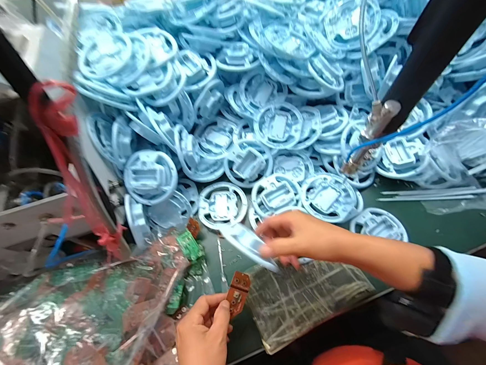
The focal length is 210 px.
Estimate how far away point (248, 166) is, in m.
0.446
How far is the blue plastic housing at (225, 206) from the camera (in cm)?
46.3
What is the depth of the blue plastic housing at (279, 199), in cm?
44.3
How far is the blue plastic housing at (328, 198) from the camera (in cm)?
44.3
